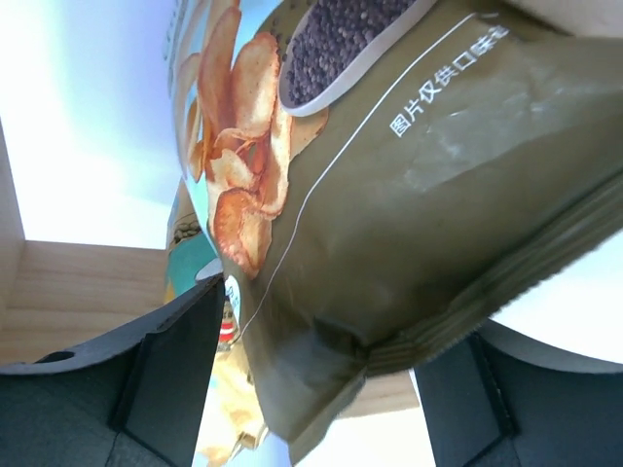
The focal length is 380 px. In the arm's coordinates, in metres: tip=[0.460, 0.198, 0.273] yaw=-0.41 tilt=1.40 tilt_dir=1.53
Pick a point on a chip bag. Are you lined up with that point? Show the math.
Chip bag: pixel (424, 148)
Spot straight below the gripper: (310, 287)
Offset right in the image: about 0.079 m
Offset up in the image: about 0.017 m
Image right, in the arm's axes = (cos(yaw), sin(yaw)) = (cos(-0.41), sin(-0.41)) = (0.917, -0.399)
Image up, in the arm's axes = (-sin(yaw), cos(yaw)) = (0.399, 0.917)
Move = offset right * image right + offset up * image up = 0.079 * (0.917, -0.399) + 0.017 * (0.399, 0.917) = (0.079, -0.016) m
Goal = tip + move = (0.460, 0.198) + (0.079, -0.016) = (0.539, 0.182) m
Length of the move = sqrt(0.079^2 + (-0.016)^2) = 0.081 m
Lined up (within 0.02 m)? 0.081 >= 0.02, so no
